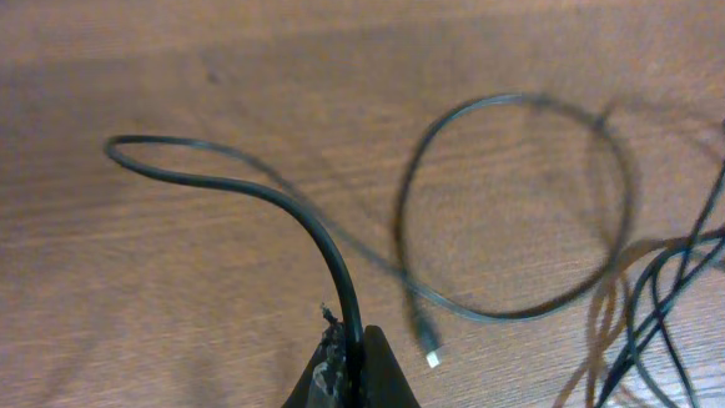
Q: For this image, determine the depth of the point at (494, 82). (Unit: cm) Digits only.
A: 26.2
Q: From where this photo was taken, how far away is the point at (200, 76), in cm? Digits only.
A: 24.3
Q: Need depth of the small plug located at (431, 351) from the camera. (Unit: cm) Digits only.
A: 22.4
